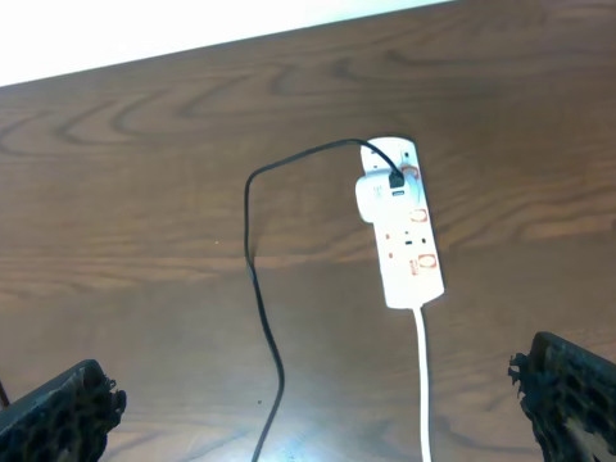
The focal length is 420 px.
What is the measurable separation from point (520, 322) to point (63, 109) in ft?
2.279

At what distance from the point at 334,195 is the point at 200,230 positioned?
0.180 metres

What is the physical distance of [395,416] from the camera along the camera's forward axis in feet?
1.500

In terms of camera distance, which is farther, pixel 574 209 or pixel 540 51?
pixel 540 51

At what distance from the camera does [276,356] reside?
0.491 metres

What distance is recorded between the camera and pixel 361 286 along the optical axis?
499 millimetres

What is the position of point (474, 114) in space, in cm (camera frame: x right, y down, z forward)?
(21.3, -14.9, 53.5)

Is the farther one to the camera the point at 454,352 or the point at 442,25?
the point at 442,25

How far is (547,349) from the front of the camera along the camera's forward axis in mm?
87

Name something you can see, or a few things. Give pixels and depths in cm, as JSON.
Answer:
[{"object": "socket", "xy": [404, 231], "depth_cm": 48.0}]

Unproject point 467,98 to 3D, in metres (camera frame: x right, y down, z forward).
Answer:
(0.208, -0.173, 0.543)

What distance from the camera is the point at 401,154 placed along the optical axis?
1.645 ft

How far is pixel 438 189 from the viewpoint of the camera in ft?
1.693

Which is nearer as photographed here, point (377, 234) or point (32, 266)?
point (377, 234)

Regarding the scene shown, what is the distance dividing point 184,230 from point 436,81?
0.390 meters

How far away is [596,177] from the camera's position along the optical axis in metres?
0.493

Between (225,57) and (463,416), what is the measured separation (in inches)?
22.22

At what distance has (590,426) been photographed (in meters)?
0.075
